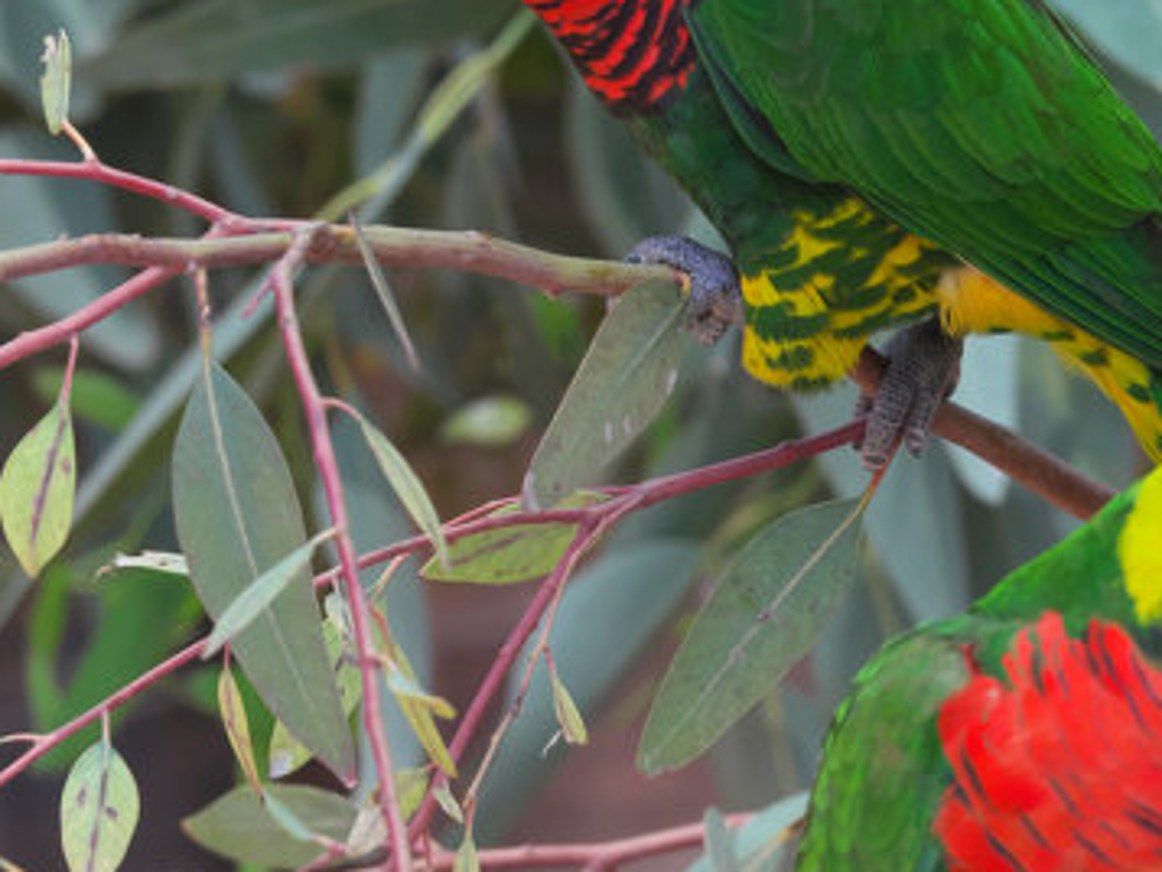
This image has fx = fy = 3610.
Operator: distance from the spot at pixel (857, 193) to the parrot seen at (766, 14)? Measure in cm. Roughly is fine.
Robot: Roughly 3 centimetres
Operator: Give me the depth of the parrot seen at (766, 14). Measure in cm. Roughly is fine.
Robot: Roughly 56 centimetres
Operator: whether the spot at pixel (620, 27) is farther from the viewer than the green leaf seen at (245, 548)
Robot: Yes
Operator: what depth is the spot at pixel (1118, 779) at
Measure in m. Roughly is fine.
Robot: Roughly 0.45 metres
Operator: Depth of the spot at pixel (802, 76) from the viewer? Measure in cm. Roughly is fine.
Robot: Roughly 56 centimetres
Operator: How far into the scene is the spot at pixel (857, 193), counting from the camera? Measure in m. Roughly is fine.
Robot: Roughly 0.57 metres
